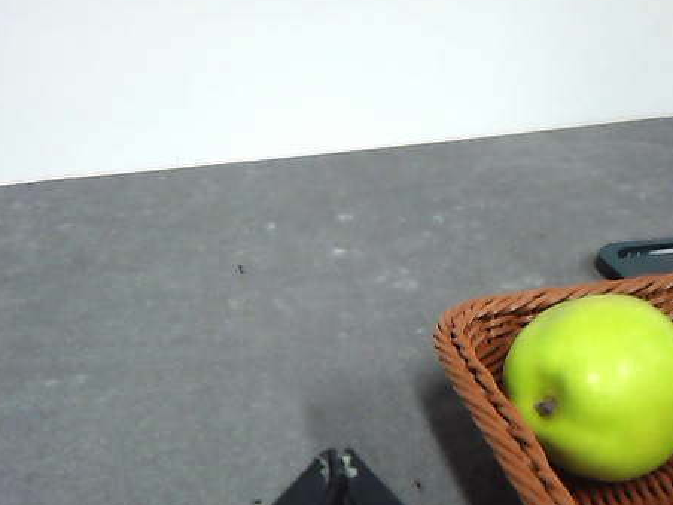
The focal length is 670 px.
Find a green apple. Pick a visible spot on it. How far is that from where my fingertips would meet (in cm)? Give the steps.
Where the fingertips would meet: at (343, 499), depth ~ 12.3 cm
Green apple: at (605, 385), depth ~ 24.5 cm
Ahead = object depth - fingertip depth = 24.5 - 12.3 = 12.2 cm
Right of the fingertips ~ 9.6 cm
Down from the fingertips ~ -1.2 cm
Total distance = sqrt(ahead**2 + right**2 + down**2) = sqrt(12.2**2 + 9.6**2 + (-1.2)**2) = 15.6 cm
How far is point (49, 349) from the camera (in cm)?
43.0
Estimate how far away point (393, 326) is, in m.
0.432
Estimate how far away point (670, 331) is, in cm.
26.5
